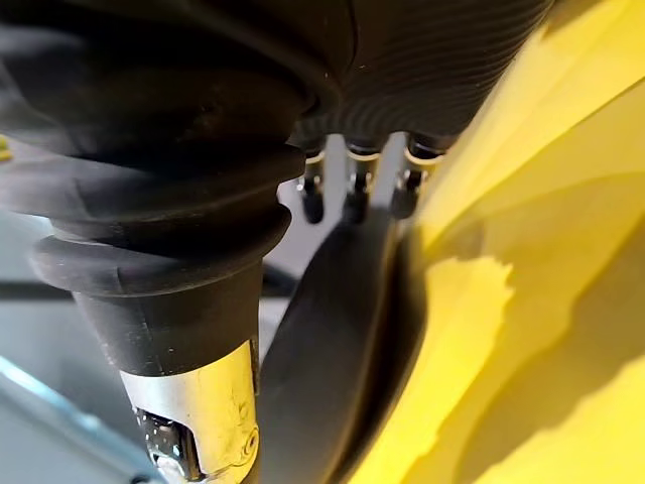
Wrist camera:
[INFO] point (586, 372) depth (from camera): 15.1 centimetres
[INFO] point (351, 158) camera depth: 15.6 centimetres
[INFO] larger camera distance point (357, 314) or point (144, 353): Point (357, 314)
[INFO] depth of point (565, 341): 15.7 centimetres
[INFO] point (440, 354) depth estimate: 16.3 centimetres
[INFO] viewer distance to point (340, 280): 19.2 centimetres
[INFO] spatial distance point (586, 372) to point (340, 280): 13.3 centimetres
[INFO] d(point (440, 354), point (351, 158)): 11.4 centimetres
